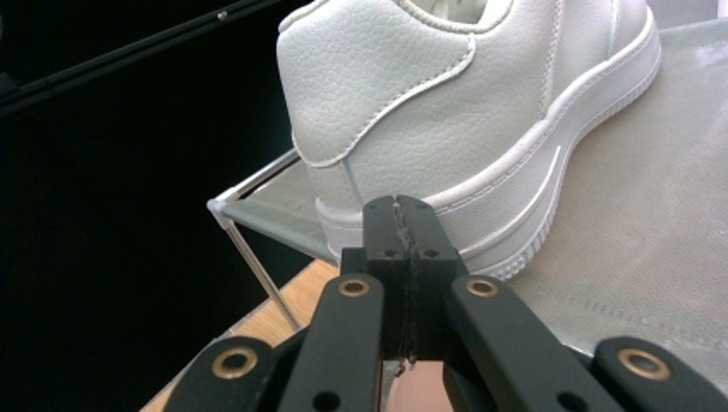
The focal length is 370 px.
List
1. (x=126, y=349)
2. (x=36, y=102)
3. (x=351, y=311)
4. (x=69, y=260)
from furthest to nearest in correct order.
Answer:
(x=126, y=349)
(x=69, y=260)
(x=36, y=102)
(x=351, y=311)

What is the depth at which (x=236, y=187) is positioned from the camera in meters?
0.336

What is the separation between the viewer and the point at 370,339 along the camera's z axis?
0.058 metres

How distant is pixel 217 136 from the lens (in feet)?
3.692

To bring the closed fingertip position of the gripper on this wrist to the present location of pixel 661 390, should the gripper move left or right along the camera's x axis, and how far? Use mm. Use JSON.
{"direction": "right", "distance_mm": 31}

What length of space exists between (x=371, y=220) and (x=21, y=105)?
1044mm

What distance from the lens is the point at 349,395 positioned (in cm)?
4.8

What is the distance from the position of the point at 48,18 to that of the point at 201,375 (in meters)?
1.113

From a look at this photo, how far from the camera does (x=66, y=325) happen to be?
1003 mm

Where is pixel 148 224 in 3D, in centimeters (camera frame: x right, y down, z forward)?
(-61.8, 5.6, 107.2)

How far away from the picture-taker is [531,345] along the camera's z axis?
5.6 cm

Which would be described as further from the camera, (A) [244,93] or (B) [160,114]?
(A) [244,93]

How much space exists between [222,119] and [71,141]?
0.377 meters

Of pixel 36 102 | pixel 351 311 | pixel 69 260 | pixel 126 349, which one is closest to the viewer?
pixel 351 311

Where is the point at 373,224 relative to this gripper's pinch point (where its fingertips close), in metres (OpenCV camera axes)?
(-0.006, -0.002, -0.015)

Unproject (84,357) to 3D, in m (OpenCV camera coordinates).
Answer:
(-0.785, 0.433, 1.046)

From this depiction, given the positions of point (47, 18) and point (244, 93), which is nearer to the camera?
point (47, 18)

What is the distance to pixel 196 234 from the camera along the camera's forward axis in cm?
115.9

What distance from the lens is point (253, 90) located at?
1.160 m

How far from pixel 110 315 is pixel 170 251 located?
23.5cm

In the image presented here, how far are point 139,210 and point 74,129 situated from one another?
0.842 ft

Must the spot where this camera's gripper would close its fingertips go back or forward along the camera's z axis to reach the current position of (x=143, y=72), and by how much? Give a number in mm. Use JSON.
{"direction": "forward", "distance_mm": 847}

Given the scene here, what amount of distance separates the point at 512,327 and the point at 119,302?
127.4 cm

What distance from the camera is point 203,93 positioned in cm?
106.8

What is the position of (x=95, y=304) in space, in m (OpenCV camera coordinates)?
(-0.747, 0.280, 1.035)

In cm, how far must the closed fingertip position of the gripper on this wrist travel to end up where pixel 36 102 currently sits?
104.0
